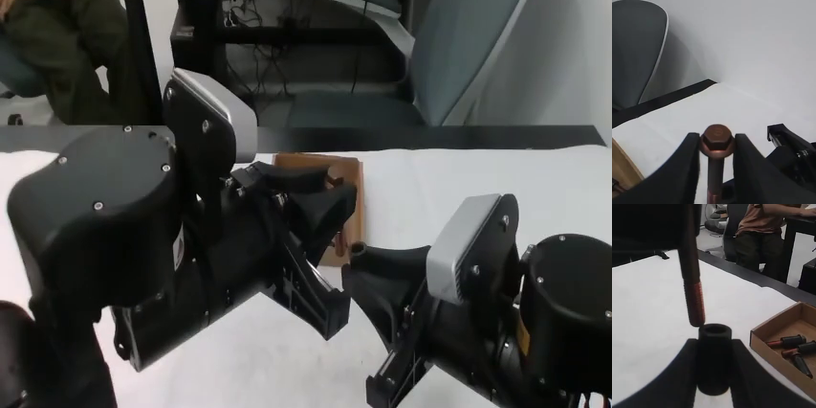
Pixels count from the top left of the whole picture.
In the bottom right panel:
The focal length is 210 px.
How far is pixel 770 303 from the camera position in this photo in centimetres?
50.7

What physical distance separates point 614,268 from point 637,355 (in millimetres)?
413

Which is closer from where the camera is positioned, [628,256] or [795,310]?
[795,310]

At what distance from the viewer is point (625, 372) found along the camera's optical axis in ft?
1.165

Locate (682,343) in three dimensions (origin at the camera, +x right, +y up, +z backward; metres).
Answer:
(-0.062, -0.072, -0.406)

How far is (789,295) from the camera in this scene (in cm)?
54.0

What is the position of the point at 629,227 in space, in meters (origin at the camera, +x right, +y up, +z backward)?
(-0.033, 0.030, -0.080)

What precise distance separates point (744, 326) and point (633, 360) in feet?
0.737

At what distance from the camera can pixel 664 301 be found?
0.522 metres

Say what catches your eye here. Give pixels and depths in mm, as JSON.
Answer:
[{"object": "worktop", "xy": [629, 301], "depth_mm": 526}, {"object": "sleeve", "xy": [714, 360], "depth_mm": 105}]

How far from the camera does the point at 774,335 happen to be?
0.414m

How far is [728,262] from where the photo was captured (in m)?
0.719

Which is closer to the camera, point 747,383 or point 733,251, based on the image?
point 747,383

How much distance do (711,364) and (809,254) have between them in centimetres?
269.6

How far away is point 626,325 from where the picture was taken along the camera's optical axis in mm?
453

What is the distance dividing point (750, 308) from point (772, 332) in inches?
3.83

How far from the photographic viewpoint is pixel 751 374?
0.269 ft

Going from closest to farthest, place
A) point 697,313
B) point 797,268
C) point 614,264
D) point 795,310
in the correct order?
point 697,313 < point 795,310 < point 614,264 < point 797,268
